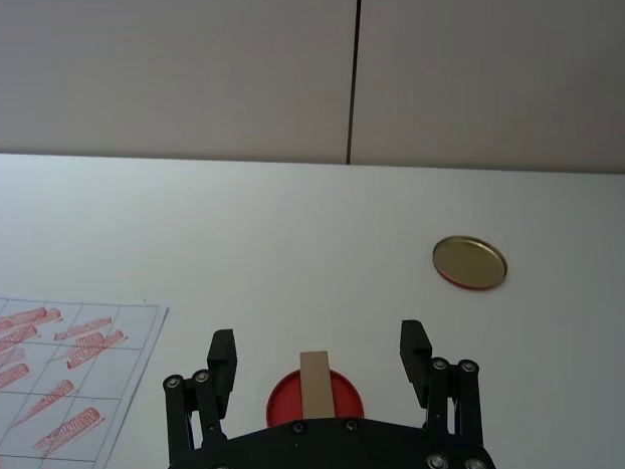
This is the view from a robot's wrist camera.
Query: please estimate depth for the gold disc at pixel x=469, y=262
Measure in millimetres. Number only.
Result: 349
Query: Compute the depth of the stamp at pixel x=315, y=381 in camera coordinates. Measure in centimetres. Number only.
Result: 24
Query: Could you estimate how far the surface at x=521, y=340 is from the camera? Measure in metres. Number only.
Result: 0.30
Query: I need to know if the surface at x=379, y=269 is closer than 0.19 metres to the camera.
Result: No
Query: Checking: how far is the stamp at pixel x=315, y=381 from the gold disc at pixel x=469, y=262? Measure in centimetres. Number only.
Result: 19
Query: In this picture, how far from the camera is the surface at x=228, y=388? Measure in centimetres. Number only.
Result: 15
